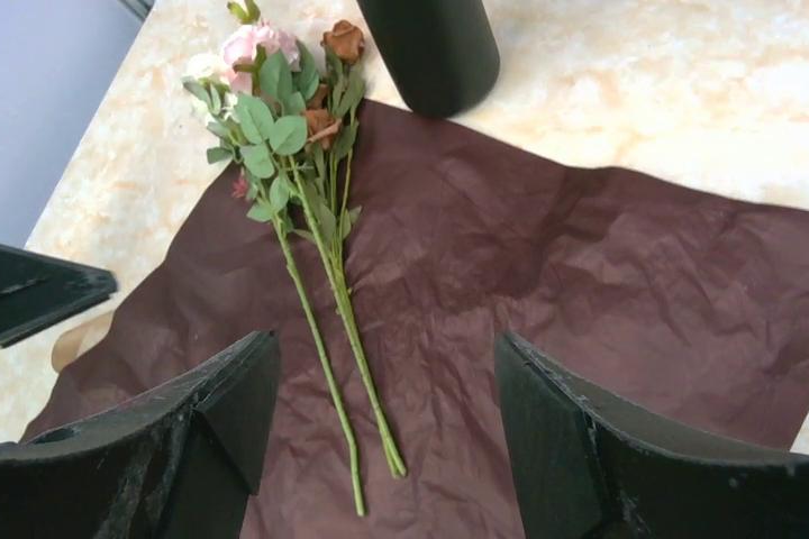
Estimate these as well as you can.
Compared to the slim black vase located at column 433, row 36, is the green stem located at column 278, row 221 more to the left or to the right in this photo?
Left
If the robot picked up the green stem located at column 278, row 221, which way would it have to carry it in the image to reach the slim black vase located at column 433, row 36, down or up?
Up
